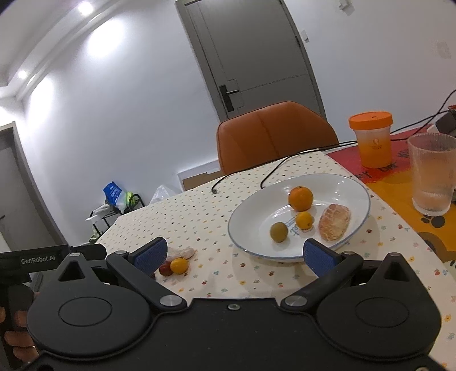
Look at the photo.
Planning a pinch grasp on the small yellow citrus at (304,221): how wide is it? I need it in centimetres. 2.5 cm
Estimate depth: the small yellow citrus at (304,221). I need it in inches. 11.2 in
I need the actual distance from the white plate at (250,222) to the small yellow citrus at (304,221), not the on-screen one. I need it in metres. 0.089 m
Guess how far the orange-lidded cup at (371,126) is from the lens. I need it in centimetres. 34.3 cm
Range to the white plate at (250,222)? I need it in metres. 0.337 m
